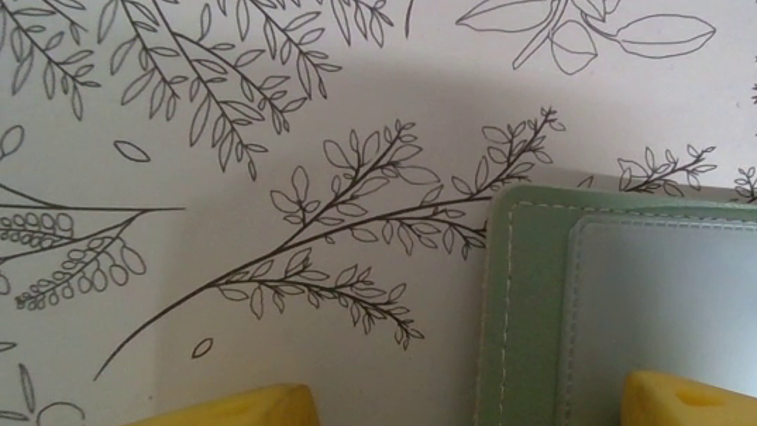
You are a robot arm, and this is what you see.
Prompt: How far is the green card holder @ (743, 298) beyond where the jaws currently end, along the gripper axis? [cm] Answer in a sentence.
Response: That'd be 1.6 cm.

Prompt: hmm, the green card holder... left of my hand or right? Tell me briefly.
Response: Right for the green card holder.

